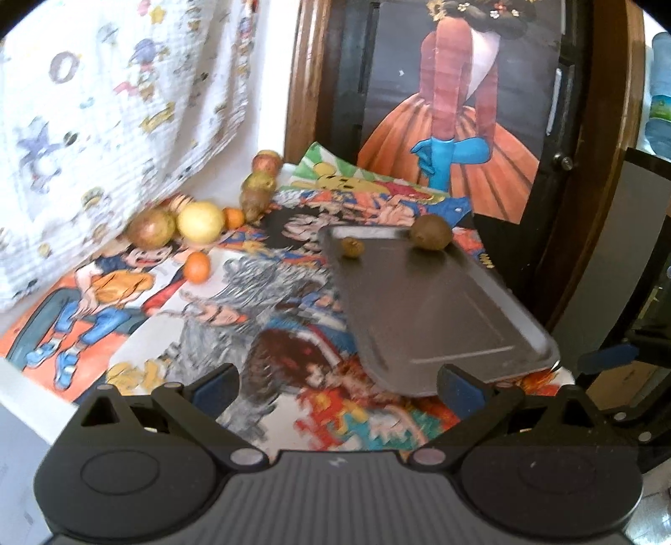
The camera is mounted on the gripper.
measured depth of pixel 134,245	32.8 centimetres
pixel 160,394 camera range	8.1 centimetres
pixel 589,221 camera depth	68.6 centimetres
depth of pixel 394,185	71.0 centimetres
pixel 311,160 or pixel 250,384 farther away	pixel 311,160
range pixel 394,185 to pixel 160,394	71.7 centimetres
